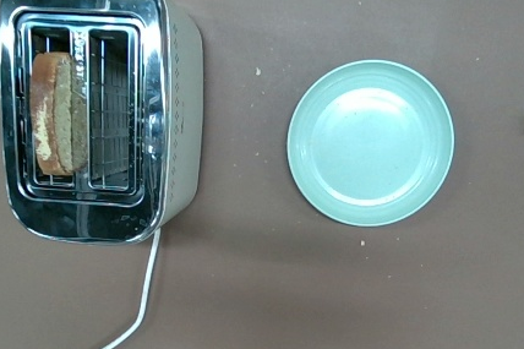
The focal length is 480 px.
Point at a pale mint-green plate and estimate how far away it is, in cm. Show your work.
Location: (370, 135)
Edge pixels: (288, 143), (453, 143)
Span in pixels = 453 - 288 = 165 px
Actual span ≈ 19.7 cm
Distance from the camera = focal length × actual span / span in pixels = 480 × 19.7 / 165 = 57.3 cm
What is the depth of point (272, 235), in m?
0.62
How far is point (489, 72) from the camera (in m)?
0.57
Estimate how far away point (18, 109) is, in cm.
42.2
